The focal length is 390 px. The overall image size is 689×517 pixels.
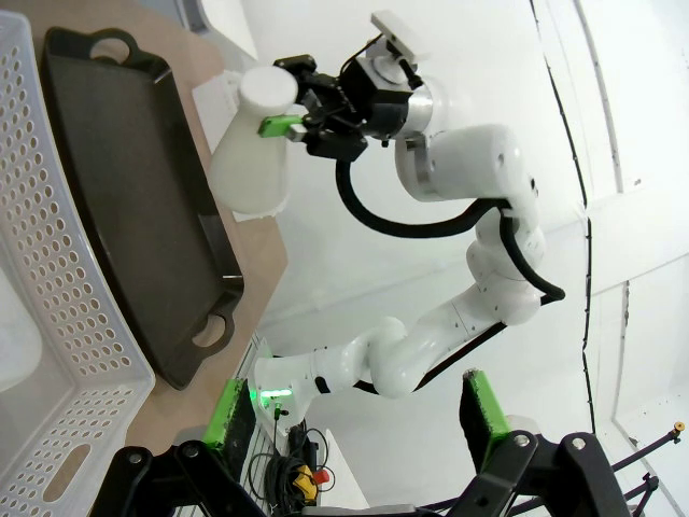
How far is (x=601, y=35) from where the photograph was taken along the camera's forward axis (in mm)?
1021

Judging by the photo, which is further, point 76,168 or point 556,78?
point 556,78

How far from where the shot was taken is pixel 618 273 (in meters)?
1.330

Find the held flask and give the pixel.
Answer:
(253, 156)

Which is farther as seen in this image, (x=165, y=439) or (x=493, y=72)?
(x=493, y=72)

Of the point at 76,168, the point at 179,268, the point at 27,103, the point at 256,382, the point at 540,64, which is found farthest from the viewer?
the point at 540,64

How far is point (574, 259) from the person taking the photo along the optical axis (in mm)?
1325

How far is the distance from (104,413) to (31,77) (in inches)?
9.71

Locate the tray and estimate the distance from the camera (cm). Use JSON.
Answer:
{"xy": [130, 194], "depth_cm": 42.3}

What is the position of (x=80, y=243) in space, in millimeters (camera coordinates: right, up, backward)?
(-177, 16, -231)

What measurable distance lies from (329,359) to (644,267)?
144.6 cm

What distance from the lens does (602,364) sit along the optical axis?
150.6 centimetres

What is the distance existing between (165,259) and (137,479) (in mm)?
443

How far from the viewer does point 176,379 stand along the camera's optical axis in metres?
0.413

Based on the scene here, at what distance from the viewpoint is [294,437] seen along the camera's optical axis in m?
0.867

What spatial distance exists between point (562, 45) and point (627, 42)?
0.327 meters

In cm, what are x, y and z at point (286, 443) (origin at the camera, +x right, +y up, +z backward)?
(-11.3, -40.5, -83.2)

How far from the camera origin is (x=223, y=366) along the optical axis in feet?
1.916

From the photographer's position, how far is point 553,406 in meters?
1.602
